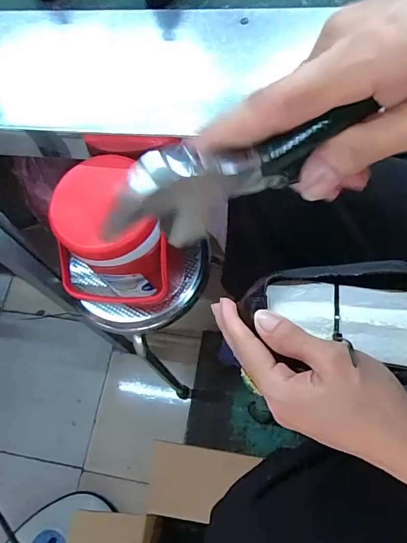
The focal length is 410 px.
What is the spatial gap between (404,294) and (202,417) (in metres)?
0.913

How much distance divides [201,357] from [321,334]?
90.6 cm

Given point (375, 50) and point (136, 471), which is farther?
point (136, 471)

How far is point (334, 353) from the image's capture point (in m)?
0.234

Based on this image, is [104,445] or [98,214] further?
[104,445]

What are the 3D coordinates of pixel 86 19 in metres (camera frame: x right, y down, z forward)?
(-0.172, -0.371, 0.598)

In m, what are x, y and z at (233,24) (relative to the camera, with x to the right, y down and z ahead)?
(0.042, -0.343, 0.564)

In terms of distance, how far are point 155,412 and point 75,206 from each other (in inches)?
30.07

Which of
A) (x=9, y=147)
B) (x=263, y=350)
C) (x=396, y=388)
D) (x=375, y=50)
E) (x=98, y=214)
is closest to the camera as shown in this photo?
(x=375, y=50)

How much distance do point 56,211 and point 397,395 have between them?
0.433m

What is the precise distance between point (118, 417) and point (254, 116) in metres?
1.103

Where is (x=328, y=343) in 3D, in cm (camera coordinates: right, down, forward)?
(7.4, 4.3, 24.0)

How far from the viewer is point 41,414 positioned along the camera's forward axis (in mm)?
1131

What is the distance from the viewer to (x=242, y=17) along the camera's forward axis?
563 mm

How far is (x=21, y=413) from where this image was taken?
1.115 metres

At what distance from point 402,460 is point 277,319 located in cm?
10.3

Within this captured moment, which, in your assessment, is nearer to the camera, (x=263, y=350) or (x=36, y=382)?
(x=263, y=350)

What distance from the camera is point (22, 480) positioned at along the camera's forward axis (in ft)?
3.501

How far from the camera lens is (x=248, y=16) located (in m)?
0.563

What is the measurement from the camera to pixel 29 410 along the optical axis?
3.684 feet

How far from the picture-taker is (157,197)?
52.5cm

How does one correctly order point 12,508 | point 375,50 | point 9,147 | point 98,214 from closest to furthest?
point 375,50 < point 98,214 < point 9,147 < point 12,508

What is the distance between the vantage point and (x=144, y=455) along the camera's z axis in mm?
1089
